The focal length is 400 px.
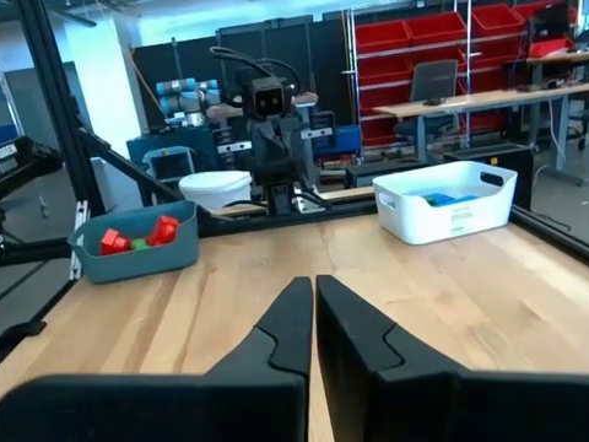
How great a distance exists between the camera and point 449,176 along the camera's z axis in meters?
0.74

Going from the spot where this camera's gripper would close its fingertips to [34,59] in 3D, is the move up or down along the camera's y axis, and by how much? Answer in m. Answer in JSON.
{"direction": "up", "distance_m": 0.292}

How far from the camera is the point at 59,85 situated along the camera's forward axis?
0.66 m

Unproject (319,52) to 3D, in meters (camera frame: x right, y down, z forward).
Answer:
(0.247, -1.696, 4.032)

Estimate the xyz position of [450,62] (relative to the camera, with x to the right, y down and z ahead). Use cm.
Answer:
(134.4, -137.1, 350.6)

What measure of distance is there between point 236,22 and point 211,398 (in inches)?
194.76

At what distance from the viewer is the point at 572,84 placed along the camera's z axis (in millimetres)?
3217

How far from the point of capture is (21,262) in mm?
770

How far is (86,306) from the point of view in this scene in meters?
0.56

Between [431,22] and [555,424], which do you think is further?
[431,22]

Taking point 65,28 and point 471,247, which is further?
point 65,28

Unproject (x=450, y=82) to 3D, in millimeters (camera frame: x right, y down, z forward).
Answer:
(1362, -1207, 3557)

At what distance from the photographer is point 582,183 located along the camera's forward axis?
10.224 ft

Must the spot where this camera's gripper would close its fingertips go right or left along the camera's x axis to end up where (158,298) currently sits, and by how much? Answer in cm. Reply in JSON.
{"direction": "left", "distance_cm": 19.8}

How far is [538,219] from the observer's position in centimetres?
61.0

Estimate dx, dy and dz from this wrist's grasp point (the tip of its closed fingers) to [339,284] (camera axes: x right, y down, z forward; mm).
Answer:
(6, -3, -8)

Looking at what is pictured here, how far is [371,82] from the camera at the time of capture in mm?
3847

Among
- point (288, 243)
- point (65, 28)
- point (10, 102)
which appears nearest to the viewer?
point (288, 243)

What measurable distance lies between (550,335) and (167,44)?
4.43 meters

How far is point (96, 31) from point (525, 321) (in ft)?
16.89

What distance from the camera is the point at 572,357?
0.36 m

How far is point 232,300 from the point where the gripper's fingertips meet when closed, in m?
0.44

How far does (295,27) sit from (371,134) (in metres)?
1.37

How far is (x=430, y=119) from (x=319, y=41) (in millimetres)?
1363

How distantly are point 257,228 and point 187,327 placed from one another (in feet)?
1.04

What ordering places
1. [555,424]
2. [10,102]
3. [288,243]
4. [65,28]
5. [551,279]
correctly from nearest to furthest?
[555,424]
[551,279]
[288,243]
[10,102]
[65,28]

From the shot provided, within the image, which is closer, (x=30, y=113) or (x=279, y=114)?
(x=279, y=114)
